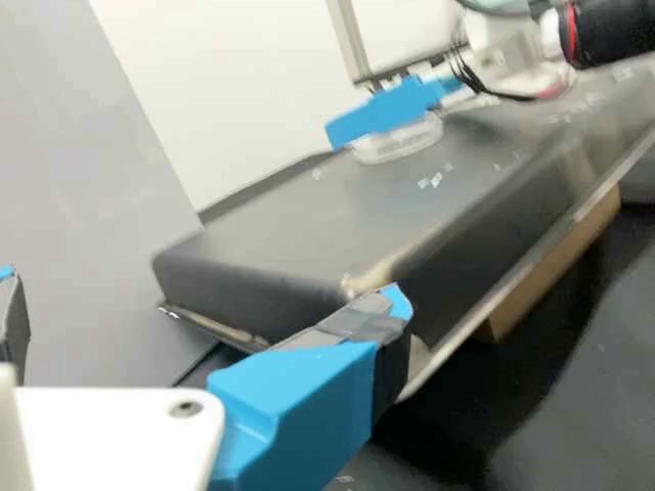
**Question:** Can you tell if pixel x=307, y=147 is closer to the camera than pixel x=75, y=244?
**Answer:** no

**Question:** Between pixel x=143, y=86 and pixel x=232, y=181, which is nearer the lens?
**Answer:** pixel x=143, y=86

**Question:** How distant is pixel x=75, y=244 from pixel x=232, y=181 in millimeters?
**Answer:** roughly 872 millimeters

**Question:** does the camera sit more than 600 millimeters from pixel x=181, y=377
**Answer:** no

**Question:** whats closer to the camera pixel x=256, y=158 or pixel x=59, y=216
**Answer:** pixel x=59, y=216

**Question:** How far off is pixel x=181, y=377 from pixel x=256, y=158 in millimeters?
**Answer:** roughly 906 millimeters

